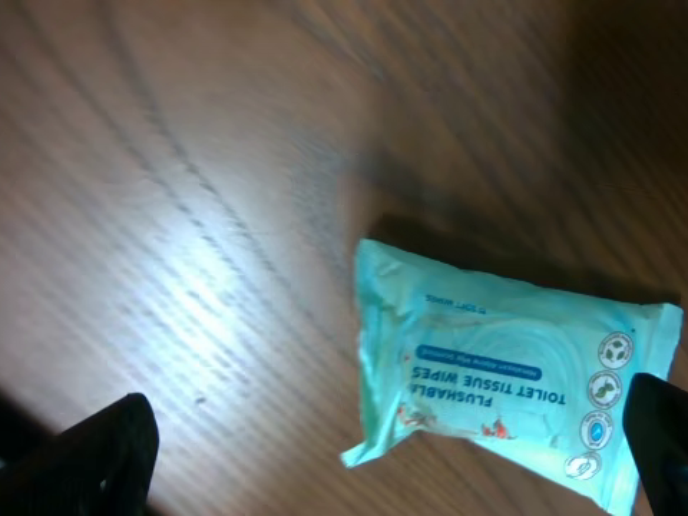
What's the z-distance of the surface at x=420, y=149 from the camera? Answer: I'd estimate 178 millimetres.
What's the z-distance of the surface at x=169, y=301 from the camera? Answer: I'd estimate 195 millimetres.
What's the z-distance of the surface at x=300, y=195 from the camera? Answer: I'd estimate 184 millimetres.
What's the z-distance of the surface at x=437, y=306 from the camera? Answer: I'd estimate 164 millimetres.
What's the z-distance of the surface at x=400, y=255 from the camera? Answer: I'd estimate 171 millimetres.
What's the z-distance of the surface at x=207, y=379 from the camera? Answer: I'd estimate 200 millimetres.
